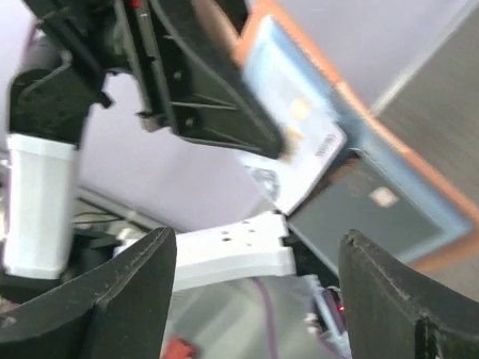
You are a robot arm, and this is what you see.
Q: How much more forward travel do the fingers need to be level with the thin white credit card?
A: 9.0cm.
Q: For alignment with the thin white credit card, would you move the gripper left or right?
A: Right.
